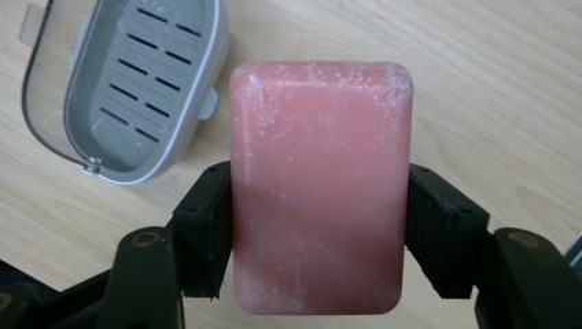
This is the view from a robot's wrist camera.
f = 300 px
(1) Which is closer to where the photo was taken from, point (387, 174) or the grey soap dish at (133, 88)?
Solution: Point (387, 174).
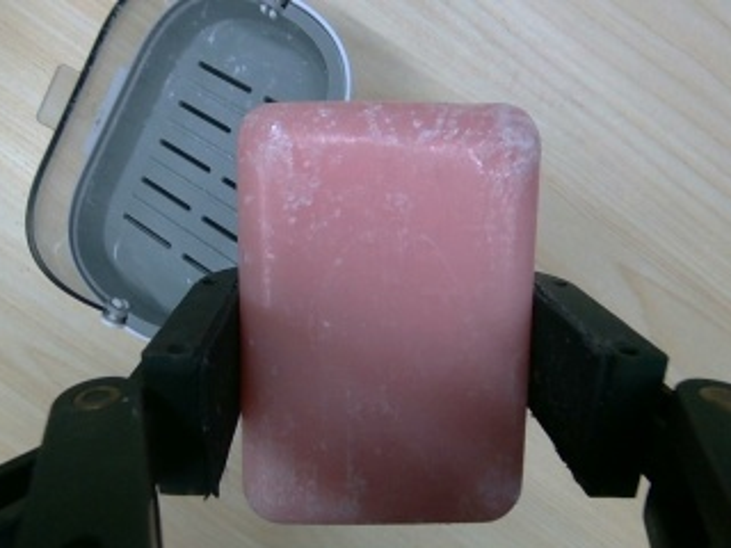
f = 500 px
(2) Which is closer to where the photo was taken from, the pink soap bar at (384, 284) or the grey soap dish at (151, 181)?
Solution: The pink soap bar.
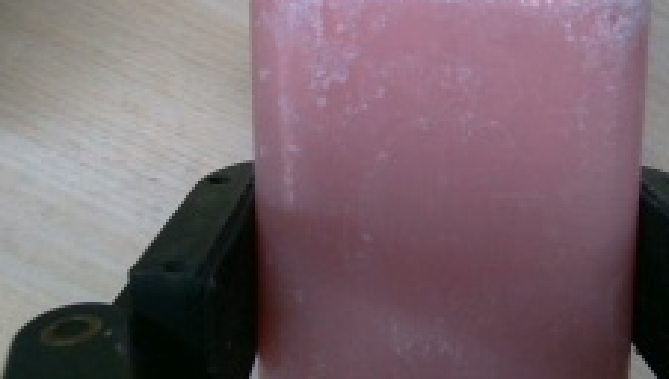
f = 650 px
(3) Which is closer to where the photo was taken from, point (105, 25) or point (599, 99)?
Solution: Point (599, 99).
